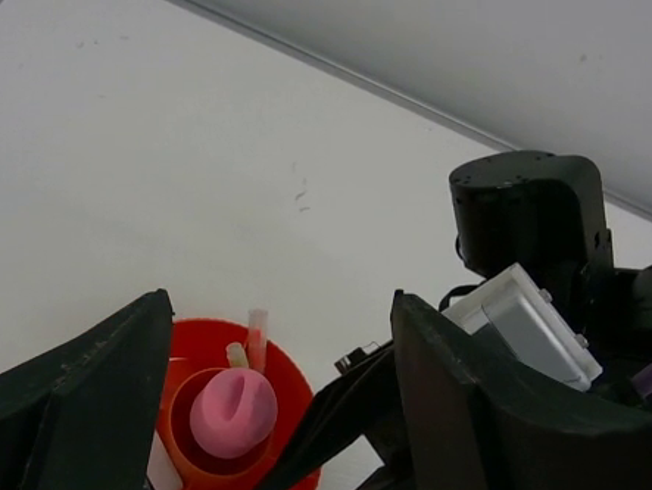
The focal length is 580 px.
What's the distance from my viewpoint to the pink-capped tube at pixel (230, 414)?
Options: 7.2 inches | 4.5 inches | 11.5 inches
11.5 inches
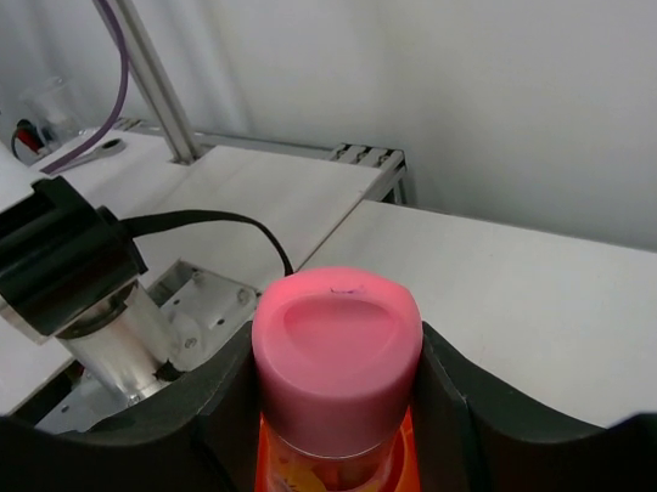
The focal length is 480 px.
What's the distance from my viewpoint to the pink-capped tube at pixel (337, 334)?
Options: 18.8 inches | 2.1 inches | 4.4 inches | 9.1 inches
4.4 inches
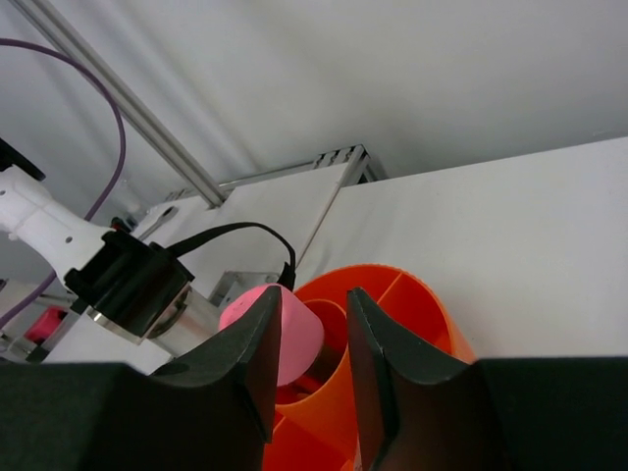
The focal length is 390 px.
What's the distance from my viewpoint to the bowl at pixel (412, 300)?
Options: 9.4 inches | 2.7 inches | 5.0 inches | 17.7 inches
9.4 inches
